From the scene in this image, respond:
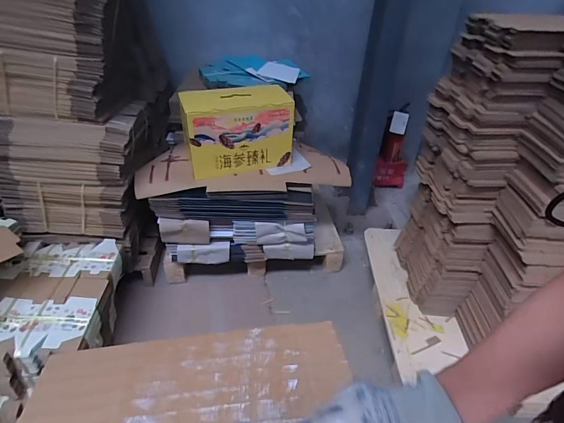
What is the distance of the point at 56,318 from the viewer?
109.5cm

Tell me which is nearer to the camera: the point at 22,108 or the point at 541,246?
the point at 541,246

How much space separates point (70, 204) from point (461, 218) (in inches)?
54.49

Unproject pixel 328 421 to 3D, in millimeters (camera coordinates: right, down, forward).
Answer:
(42, 187, 320)

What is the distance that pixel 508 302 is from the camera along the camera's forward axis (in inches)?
45.24

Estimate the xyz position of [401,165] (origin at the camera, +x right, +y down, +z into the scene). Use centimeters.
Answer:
(79.2, -30.2, 239.2)

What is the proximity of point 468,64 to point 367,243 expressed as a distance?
2.880ft

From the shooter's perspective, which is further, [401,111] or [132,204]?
[401,111]

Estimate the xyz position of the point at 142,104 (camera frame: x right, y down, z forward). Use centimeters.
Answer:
(-60.6, -46.5, 156.2)

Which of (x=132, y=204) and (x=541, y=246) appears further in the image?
(x=132, y=204)

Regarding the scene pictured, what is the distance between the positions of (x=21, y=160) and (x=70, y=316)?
1.805 ft

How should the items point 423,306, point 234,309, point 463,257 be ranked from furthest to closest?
point 234,309, point 423,306, point 463,257

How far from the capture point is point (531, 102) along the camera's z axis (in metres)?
1.007

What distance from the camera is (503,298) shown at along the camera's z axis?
3.839 feet

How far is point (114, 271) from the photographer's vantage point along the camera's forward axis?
4.341ft

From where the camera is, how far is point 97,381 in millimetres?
497

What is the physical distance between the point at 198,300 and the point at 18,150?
87.9cm

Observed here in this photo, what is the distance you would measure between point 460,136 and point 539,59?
273 millimetres

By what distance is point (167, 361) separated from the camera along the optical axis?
52.6 cm

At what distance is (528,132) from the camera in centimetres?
104.0

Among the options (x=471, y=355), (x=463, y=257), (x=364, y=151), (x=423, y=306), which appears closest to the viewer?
(x=471, y=355)

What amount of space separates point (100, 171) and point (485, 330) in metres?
1.452

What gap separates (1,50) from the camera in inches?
43.27
